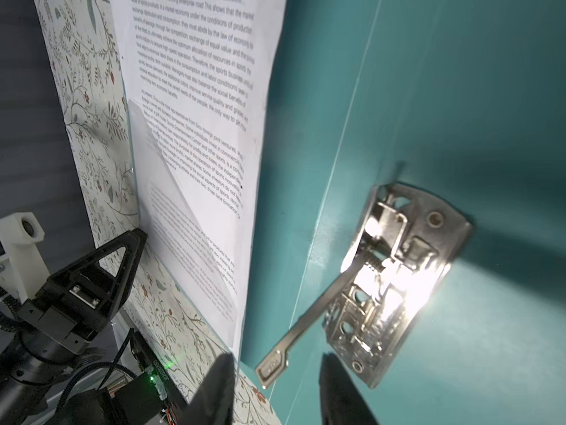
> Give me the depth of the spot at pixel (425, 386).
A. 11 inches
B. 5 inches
B
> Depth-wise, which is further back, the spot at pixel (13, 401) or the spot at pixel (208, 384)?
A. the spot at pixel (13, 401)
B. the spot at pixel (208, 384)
A
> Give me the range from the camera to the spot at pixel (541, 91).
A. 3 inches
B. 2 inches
A
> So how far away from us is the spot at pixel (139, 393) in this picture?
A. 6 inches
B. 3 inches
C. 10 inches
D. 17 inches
D
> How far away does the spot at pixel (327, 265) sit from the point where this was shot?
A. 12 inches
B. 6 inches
B
